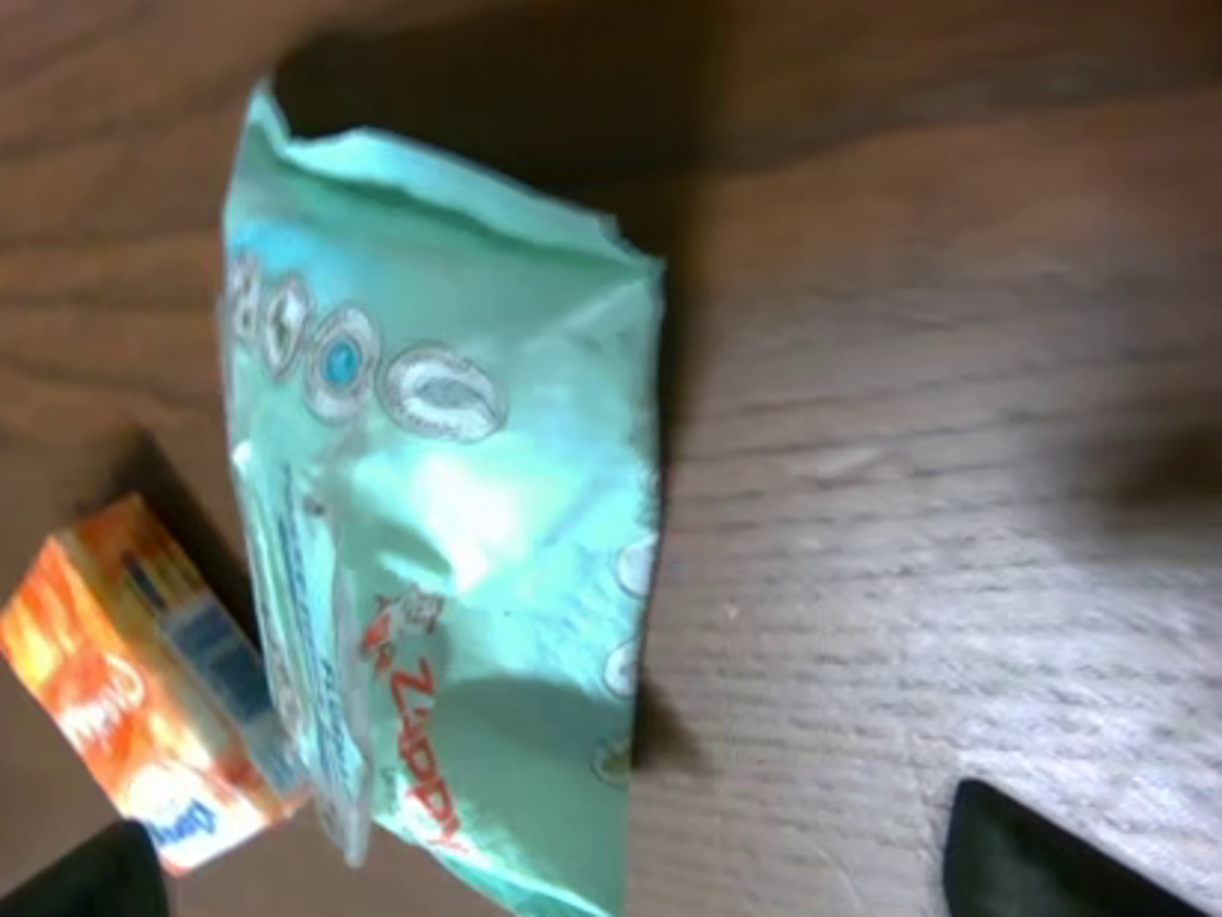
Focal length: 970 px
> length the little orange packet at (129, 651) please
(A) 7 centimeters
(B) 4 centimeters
A
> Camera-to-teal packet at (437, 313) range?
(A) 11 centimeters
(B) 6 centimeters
A
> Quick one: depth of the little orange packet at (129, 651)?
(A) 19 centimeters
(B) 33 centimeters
A
